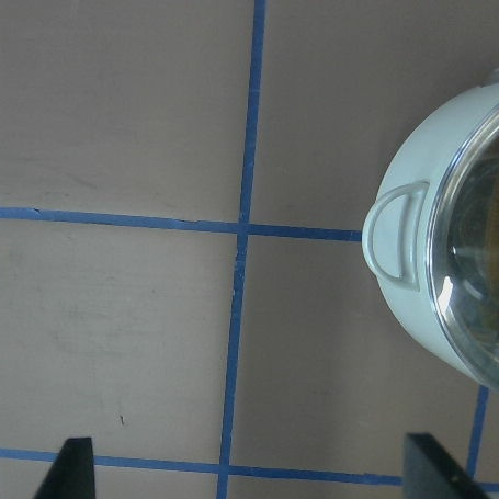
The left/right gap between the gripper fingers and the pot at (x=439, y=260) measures 5.5 in right.
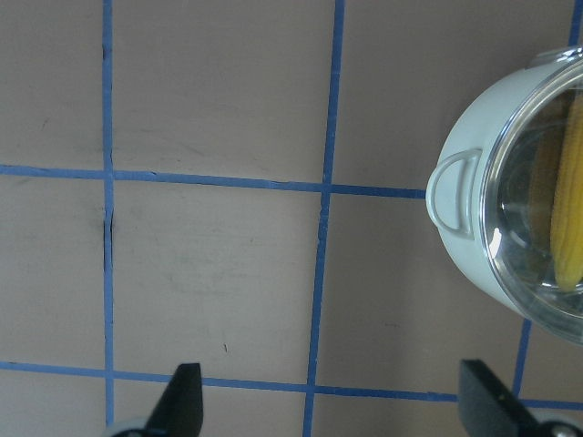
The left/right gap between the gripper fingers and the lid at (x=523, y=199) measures 8.6 in right.
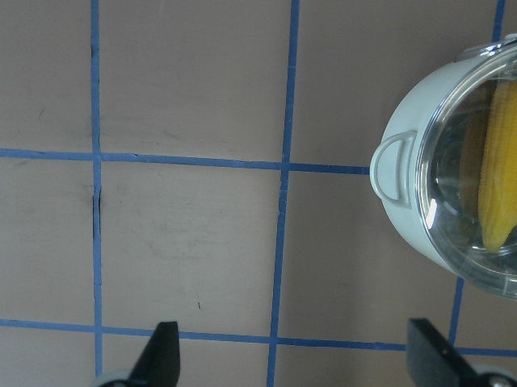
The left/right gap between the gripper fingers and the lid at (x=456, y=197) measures 8.5 in right.
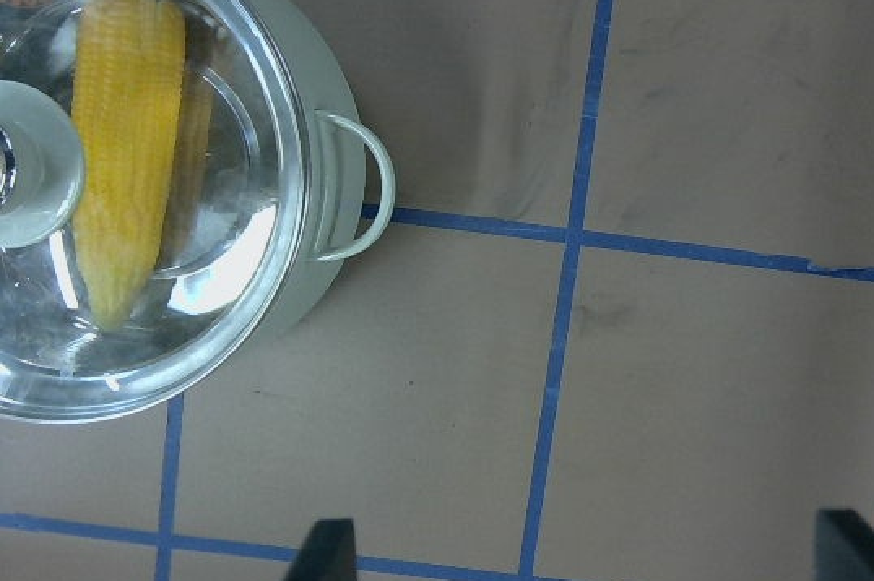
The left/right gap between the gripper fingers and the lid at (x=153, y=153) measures 7.8 in left.
